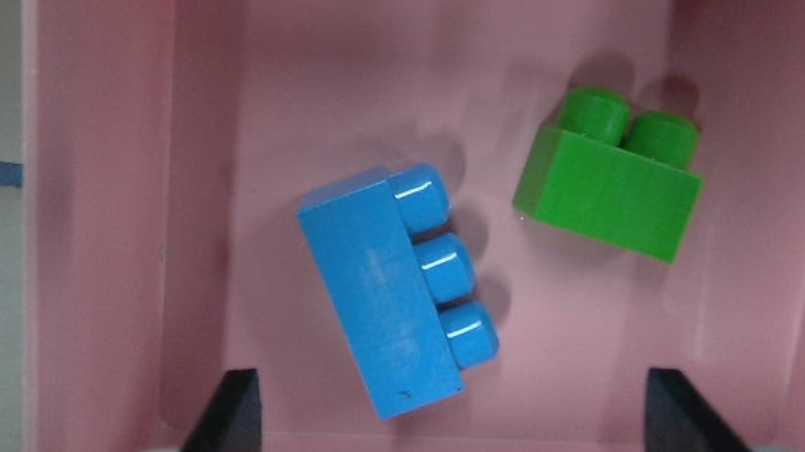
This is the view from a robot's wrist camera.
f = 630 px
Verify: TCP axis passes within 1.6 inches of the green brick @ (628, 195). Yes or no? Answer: No
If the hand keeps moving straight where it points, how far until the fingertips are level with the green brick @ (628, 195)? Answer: ~4.0 inches
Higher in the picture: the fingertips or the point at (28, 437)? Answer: The fingertips
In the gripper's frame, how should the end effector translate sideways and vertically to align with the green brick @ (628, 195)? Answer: Right: 3.0 inches; up: 1.1 inches
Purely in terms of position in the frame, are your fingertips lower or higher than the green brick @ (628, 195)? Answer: Lower
